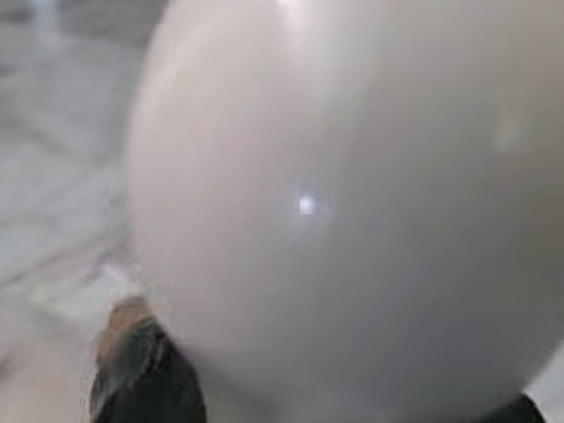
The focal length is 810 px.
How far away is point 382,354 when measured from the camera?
0.067m

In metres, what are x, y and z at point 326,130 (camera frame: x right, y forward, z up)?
(0.003, 0.063, 0.006)

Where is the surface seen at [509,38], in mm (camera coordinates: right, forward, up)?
(17, 62, 12)

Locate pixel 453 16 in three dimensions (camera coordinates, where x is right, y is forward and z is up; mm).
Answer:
(12, 61, 14)

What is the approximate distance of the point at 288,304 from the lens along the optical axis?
66 millimetres

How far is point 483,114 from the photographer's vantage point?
0.205 feet

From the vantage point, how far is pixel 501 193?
6.4 cm

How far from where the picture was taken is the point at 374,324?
0.216 feet

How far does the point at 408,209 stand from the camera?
0.209 feet

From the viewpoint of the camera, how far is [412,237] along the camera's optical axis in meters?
0.064

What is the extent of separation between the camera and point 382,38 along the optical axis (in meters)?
0.061

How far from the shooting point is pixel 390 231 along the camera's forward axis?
64 mm
